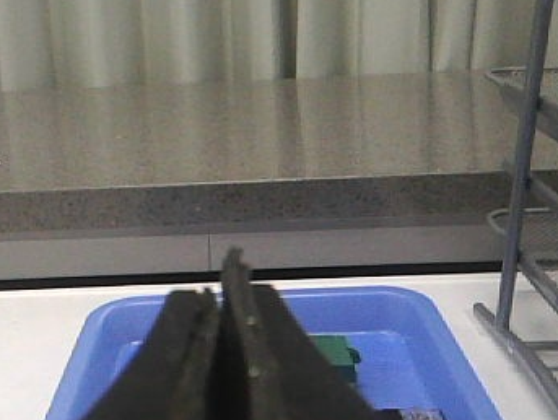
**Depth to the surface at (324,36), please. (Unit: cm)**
Roughly 124.5 cm.

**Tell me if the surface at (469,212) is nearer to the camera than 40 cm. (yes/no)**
No

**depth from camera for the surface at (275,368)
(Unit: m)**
0.091 m from the camera.

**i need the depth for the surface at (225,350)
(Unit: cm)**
Its depth is about 11.1 cm.

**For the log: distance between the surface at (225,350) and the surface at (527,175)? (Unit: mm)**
Around 472 mm.

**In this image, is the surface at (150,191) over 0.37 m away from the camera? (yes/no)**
Yes

